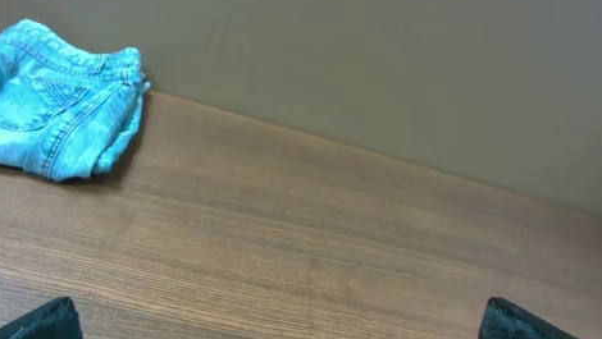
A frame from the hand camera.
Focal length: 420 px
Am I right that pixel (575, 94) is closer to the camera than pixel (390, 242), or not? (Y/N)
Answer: N
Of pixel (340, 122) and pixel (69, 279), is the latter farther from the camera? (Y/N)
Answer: N
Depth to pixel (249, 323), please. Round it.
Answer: around 30cm
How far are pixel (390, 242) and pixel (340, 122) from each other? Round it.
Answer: around 22cm
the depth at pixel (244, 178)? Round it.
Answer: around 46cm
